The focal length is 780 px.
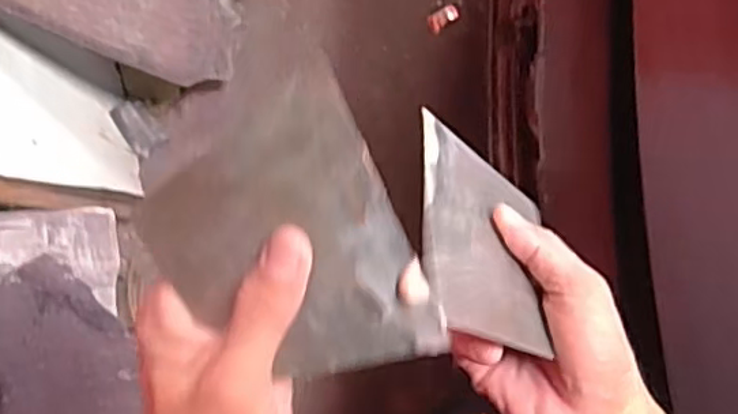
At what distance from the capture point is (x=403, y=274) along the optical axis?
1.112ft

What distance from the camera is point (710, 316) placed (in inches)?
22.16

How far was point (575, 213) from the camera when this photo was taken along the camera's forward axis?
667 millimetres

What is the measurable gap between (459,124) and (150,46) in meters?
0.560

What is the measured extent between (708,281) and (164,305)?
0.409 meters

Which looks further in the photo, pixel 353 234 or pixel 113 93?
pixel 113 93

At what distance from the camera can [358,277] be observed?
338mm

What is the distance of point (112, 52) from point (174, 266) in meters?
0.976

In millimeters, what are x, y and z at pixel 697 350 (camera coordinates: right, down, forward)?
(241, 105, 568)

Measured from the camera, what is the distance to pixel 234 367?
1.023 feet

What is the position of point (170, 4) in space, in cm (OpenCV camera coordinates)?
(-34.2, -34.9, 133.8)

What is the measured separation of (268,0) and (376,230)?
4.020 feet

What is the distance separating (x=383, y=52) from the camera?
144.8 centimetres

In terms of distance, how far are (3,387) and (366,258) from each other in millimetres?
842

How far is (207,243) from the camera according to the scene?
12.63 inches

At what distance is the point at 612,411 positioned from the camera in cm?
40.5

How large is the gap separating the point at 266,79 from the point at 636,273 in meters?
0.993

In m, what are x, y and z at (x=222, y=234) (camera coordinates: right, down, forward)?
(-0.060, 0.012, 0.320)

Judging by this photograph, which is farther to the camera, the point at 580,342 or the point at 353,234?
the point at 580,342

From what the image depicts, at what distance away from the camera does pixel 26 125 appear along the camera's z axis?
1149mm

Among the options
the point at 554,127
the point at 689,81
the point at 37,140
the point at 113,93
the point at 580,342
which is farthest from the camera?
the point at 113,93

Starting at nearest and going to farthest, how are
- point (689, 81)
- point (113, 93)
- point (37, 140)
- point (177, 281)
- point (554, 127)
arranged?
1. point (177, 281)
2. point (689, 81)
3. point (554, 127)
4. point (37, 140)
5. point (113, 93)

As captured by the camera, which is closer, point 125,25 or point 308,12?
point 125,25
